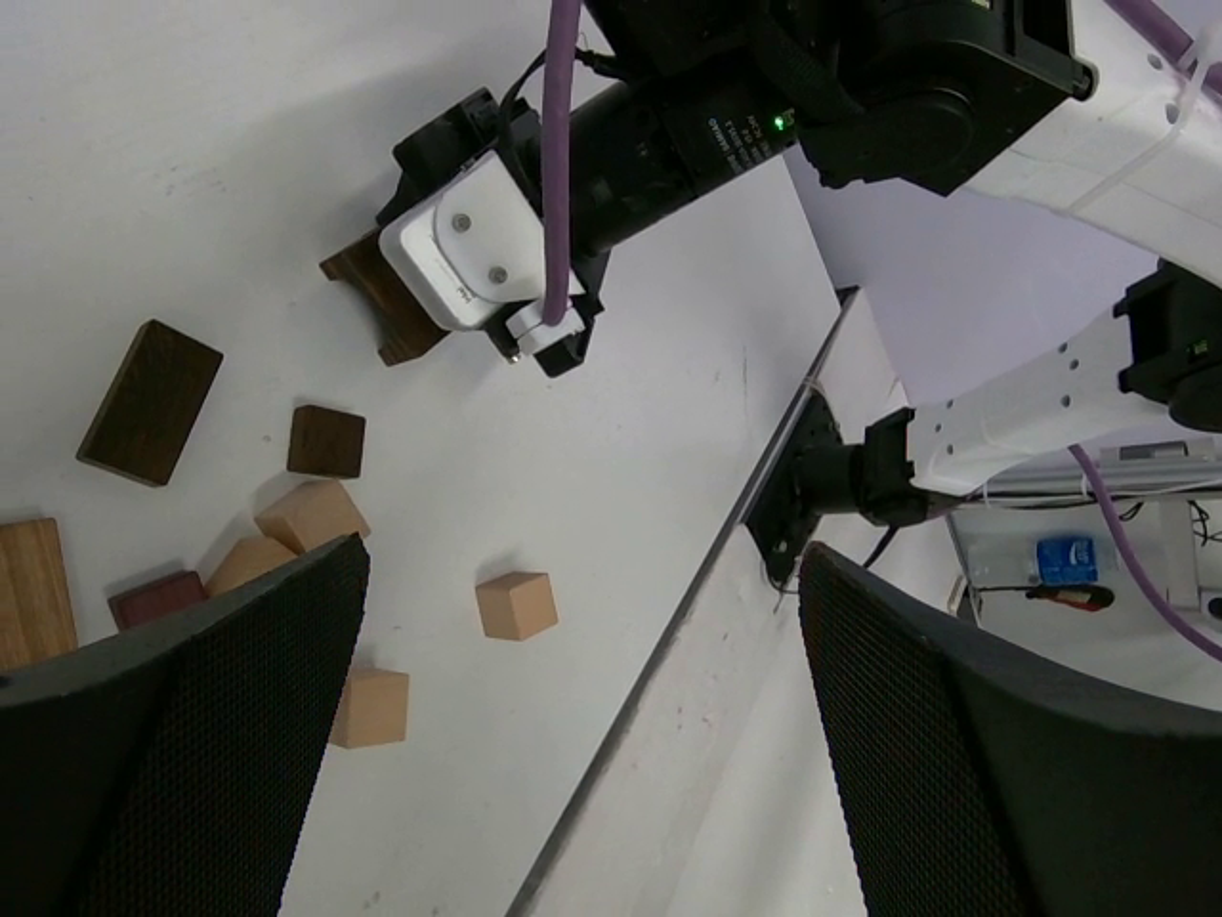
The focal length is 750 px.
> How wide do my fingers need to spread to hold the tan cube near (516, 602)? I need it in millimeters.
41 mm
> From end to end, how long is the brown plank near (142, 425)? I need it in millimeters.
59 mm
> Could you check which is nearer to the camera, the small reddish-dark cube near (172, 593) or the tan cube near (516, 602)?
the small reddish-dark cube
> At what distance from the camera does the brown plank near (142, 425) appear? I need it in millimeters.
281 mm
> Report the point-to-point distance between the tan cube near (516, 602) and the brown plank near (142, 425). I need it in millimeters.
194 mm
